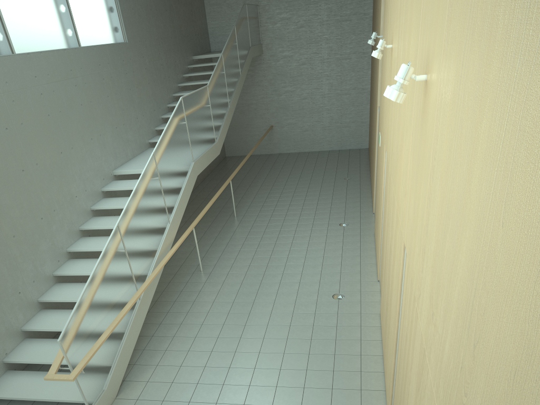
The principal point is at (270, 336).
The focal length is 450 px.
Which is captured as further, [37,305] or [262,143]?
[262,143]

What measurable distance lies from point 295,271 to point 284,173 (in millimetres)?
6178

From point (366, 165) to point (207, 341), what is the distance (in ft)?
28.9

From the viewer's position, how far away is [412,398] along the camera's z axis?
2.73m

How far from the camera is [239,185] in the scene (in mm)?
12158

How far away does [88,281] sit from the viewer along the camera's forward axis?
478 cm

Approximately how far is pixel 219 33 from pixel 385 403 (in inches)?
509

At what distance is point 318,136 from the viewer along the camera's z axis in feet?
46.8

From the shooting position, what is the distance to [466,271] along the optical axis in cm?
146

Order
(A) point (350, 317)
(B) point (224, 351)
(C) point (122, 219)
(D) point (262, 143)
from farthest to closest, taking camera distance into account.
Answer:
(D) point (262, 143), (A) point (350, 317), (B) point (224, 351), (C) point (122, 219)

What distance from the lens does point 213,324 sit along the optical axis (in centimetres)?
648

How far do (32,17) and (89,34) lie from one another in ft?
4.83

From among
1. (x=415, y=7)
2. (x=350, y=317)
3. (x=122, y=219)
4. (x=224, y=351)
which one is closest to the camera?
(x=415, y=7)

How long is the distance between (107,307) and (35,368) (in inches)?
66.5

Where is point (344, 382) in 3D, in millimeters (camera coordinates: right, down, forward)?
(865, 527, 5195)

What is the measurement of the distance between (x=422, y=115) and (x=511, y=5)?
155 cm

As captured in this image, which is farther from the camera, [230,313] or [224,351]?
[230,313]

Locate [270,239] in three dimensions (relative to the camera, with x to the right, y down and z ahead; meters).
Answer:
(0.01, -1.93, 8.89)

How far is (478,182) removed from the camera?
134cm

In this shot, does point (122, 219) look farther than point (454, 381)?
Yes

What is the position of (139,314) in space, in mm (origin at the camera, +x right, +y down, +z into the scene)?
(-1717, -297, 5893)

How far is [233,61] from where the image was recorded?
10215 mm

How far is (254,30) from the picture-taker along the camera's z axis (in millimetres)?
12165
